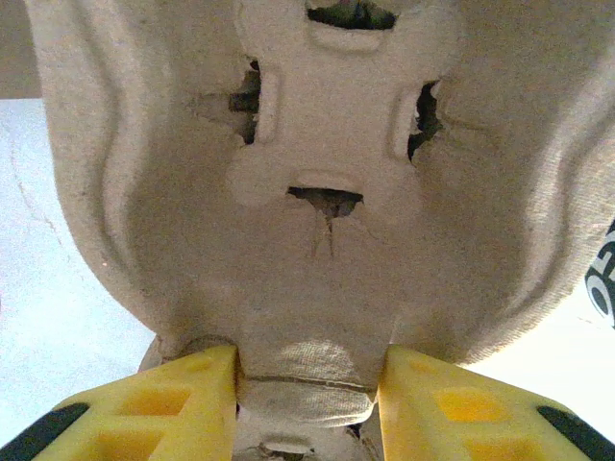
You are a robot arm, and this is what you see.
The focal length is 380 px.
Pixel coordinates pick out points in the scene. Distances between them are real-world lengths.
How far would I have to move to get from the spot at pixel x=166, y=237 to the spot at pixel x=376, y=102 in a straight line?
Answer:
approx. 6.3 cm
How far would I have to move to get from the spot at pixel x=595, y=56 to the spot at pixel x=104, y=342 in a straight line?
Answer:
approx. 23.0 cm
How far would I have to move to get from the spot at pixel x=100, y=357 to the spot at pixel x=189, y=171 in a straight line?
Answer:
approx. 16.9 cm
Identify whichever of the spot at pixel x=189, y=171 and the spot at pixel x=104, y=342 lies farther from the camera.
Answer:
the spot at pixel x=104, y=342
